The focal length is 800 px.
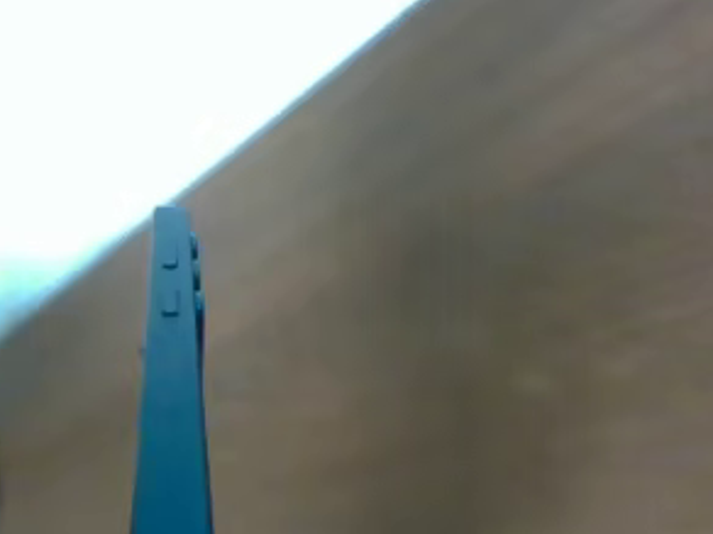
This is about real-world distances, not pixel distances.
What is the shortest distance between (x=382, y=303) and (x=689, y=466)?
17.9cm

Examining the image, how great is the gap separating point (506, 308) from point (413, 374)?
2.38 inches

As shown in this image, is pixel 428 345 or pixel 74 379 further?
pixel 74 379

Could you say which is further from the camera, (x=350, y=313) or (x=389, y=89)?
(x=389, y=89)

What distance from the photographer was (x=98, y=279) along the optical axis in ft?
2.288

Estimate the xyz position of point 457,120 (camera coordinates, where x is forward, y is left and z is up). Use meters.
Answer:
(0.461, -0.053, 0.079)

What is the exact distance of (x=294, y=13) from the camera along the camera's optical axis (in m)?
0.506

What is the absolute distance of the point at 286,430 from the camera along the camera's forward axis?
480 millimetres

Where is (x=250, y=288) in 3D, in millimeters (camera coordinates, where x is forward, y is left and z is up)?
(543, 73, -15)

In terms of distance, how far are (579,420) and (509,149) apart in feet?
0.473

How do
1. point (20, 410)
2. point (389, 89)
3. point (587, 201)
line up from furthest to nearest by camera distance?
point (20, 410) > point (389, 89) > point (587, 201)

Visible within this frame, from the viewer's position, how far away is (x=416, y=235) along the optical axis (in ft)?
1.498

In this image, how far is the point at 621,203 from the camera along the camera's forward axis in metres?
0.383

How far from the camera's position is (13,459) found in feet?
2.367

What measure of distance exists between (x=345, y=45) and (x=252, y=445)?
10.49 inches

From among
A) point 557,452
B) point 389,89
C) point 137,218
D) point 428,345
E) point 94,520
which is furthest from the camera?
point 137,218

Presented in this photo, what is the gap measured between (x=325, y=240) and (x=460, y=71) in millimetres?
124

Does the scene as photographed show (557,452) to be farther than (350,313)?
No

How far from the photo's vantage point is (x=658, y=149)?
379 mm

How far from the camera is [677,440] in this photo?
33.6cm

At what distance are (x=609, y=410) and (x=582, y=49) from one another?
0.177 meters

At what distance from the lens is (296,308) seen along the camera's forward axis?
1.655 feet

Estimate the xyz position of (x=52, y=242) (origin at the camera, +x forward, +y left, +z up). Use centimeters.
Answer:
(69.1, 27.6, 2.4)
